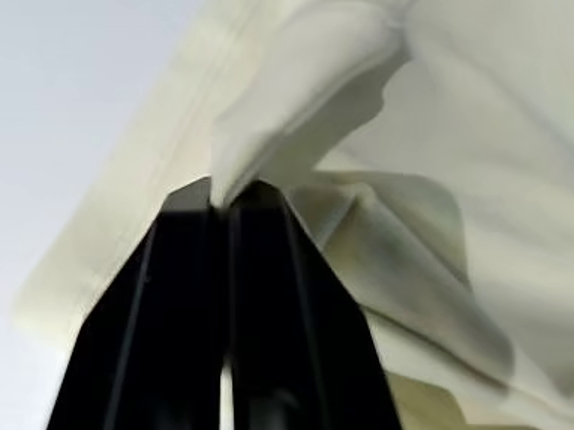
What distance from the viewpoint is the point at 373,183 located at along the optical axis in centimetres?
12.6

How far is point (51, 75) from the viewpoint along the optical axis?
162mm

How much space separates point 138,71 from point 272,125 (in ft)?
0.289

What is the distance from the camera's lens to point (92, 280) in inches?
5.20

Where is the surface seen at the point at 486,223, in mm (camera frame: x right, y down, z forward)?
(54, 2, 128)

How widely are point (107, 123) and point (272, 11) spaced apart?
0.076 metres

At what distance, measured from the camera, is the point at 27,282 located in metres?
0.133

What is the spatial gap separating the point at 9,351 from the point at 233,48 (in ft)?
0.404

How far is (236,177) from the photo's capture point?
3.30 inches

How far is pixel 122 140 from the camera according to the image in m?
0.151

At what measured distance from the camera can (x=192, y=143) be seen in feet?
0.492

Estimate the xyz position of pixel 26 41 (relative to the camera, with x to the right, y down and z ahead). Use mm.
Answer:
(-103, -68, 168)

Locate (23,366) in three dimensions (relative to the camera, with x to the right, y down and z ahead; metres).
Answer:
(-0.073, 0.042, 0.125)

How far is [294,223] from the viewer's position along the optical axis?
0.075m

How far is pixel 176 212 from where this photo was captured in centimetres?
7.5

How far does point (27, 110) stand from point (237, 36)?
0.268 ft

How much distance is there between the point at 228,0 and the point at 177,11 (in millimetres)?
21
